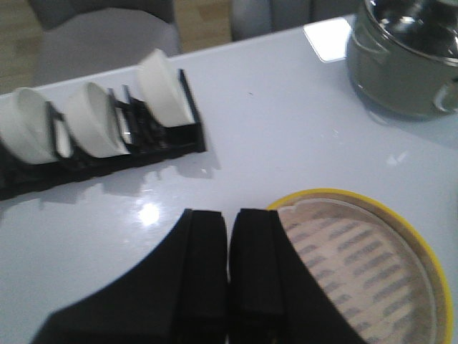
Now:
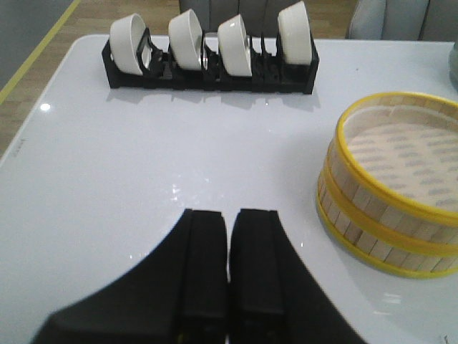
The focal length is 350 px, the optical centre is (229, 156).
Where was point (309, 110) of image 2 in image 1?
[209, 175]
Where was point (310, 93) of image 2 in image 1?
[204, 150]
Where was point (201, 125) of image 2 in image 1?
[83, 241]
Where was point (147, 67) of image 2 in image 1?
out of view
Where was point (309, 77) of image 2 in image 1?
[197, 135]
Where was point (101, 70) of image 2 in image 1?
out of view
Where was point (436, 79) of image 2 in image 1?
[335, 85]
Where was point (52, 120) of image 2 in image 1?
out of view
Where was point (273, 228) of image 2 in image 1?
on the gripper
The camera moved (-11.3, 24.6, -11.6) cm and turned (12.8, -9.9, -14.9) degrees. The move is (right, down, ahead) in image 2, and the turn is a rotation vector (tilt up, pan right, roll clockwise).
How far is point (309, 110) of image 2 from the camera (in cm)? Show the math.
Match in image 1: (209, 175)
Lens distortion: small
Without the rotation = (209, 175) rotated by (-12.8, 9.9, 14.9) degrees = (255, 257)
Shift in y = 257 - 110 = 147 px
Pixels from centre = 257 - 156 = 101 px
Depth = (focal length × move down - pixels from centre × move ahead) / shift = (350 × 24.6 - 101 × (-11.6)) / 147 = (8610 - (-1171.6)) / 147 = 9781.6 / 147 = 66.5 cm
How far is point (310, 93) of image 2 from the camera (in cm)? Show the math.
Match in image 1: (204, 150)
Lens distortion: small
Without the rotation = (204, 150) rotated by (-12.8, 9.9, 14.9) degrees = (256, 230)
Shift in y = 230 - 93 = 137 px
Pixels from centre = 230 - 156 = 74 px
Depth = (focal length × move down - pixels from centre × move ahead) / shift = (350 × 24.6 - 74 × (-11.6)) / 137 = (8610 - (-858.4)) / 137 = 9468.4 / 137 = 69.1 cm
